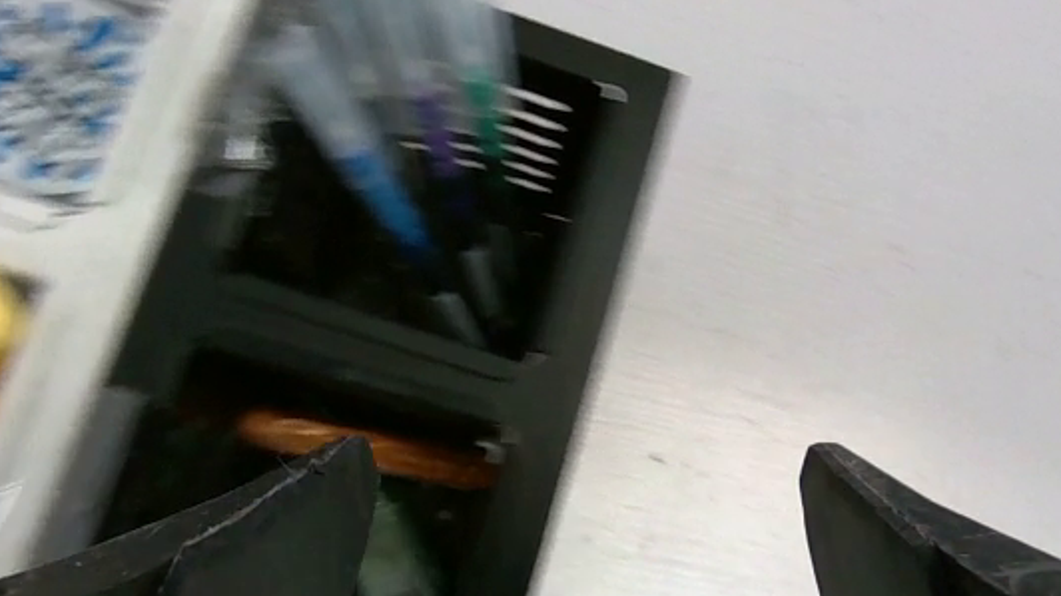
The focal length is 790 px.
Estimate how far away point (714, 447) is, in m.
0.329
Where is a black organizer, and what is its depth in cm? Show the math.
Position in the image: (244, 311)
Edge pixels: (134, 319), (568, 441)
Size in the image = √((568 − 134)² + (441 − 319)²) = 451 px
Physical size ≈ 10.1 cm
Depth = focal length × physical size / size in the image = 790 × 10.1 / 451 = 17.7 cm
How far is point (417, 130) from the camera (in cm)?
20.7
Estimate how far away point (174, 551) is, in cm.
9.0
